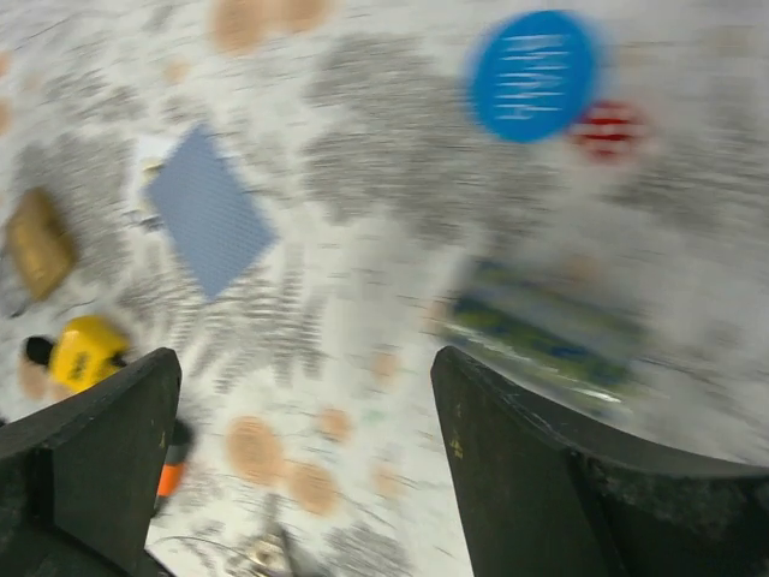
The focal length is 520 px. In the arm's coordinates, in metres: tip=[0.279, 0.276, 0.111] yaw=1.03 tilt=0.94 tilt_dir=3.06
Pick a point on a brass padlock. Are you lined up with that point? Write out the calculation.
Brass padlock: at (39, 241)
Spot straight below the gripper: (425, 322)
Offset right in the image ≈ -0.265 m
Offset up in the image ≈ 0.043 m
Image right, in the arm's axes = (cos(yaw), sin(yaw)) = (cos(1.03), sin(1.03)) = (0.515, 0.857)
Image up, in the arm's axes = (-sin(yaw), cos(yaw)) = (-0.857, 0.515)
Move = offset right · image right + offset up · image up = -0.265 · (0.515, 0.857) + 0.043 · (-0.857, 0.515) = (-0.173, -0.205) m
Goal = tip + move = (0.279, 0.276) + (-0.173, -0.205) = (0.106, 0.071) m
Distance to move = √((-0.173)² + (-0.205)²) = 0.268 m
Lined up (within 0.02 m)? 0.268 ≥ 0.02, so no
